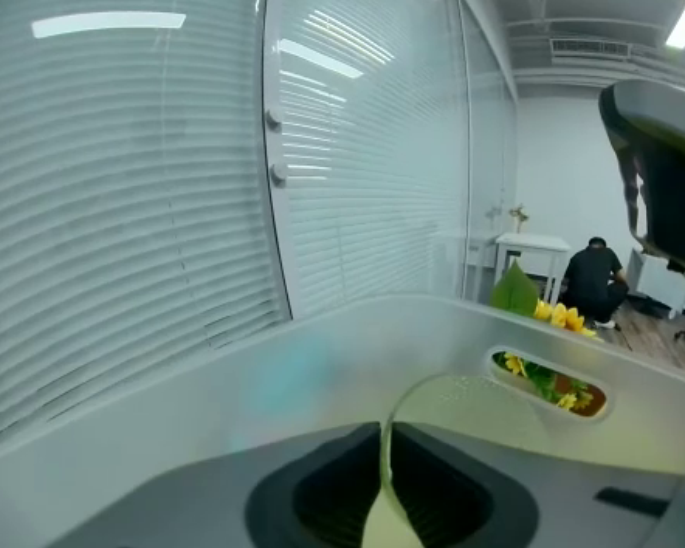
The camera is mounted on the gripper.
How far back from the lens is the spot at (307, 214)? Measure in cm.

Roughly 48.0 centimetres.

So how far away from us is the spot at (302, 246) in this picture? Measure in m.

Approximately 0.481 metres.

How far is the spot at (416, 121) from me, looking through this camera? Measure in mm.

Roughly 705 millimetres from the viewpoint.

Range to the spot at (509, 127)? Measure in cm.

199.4 centimetres or so.

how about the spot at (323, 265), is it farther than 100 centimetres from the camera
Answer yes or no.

No

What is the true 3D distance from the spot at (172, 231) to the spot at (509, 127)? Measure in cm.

Around 304.8 centimetres, point to point.

